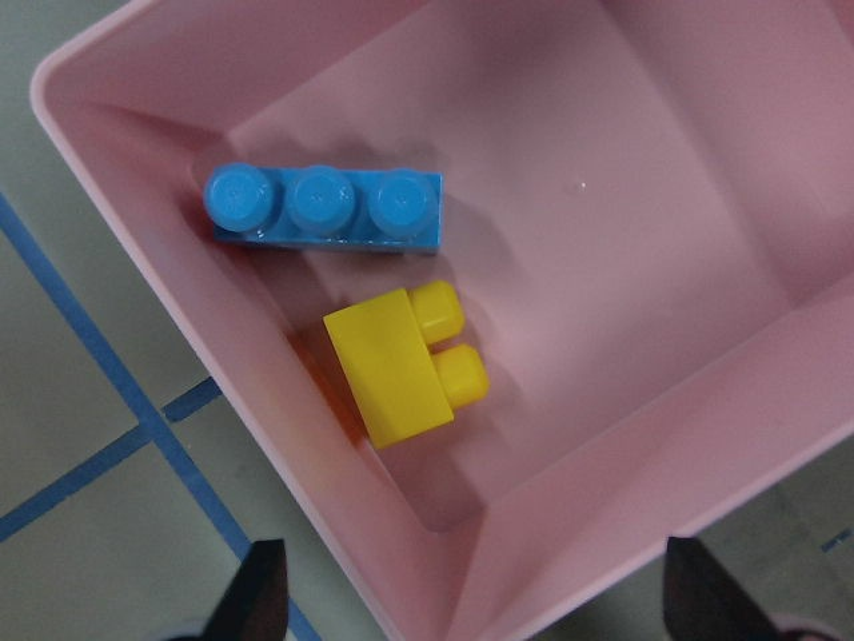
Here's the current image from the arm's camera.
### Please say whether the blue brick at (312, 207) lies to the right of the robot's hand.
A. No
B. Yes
A

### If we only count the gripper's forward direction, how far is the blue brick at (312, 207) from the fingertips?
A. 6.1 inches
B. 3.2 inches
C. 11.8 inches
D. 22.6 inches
B

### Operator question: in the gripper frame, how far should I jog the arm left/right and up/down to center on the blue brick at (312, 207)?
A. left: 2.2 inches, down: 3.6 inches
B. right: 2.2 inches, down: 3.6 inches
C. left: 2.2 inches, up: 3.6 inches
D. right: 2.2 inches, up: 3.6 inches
C

